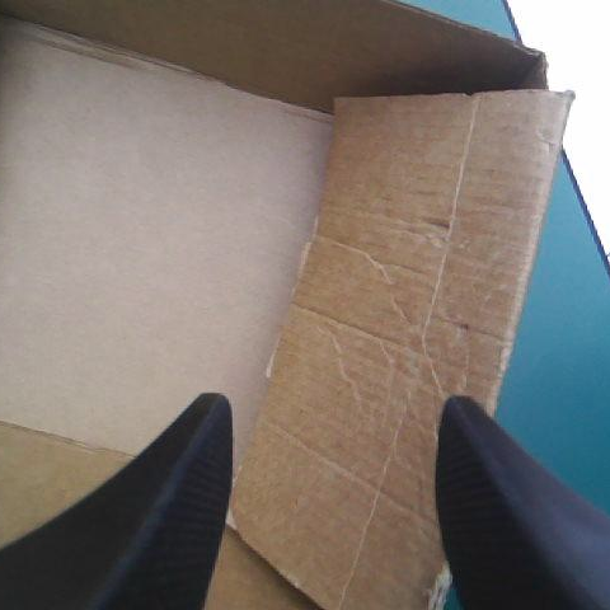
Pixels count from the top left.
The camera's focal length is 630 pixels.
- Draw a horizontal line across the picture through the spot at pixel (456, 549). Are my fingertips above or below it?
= above
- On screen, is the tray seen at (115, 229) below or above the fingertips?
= above
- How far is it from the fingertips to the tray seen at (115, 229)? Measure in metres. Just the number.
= 0.203
